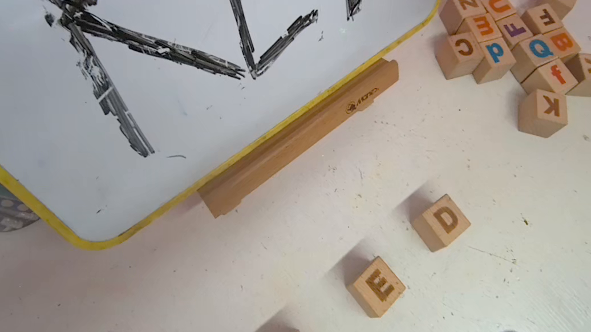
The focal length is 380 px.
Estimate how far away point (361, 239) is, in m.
0.325
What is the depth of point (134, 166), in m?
0.240
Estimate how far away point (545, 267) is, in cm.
32.8
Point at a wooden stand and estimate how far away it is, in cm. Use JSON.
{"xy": [223, 192], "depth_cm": 27.7}
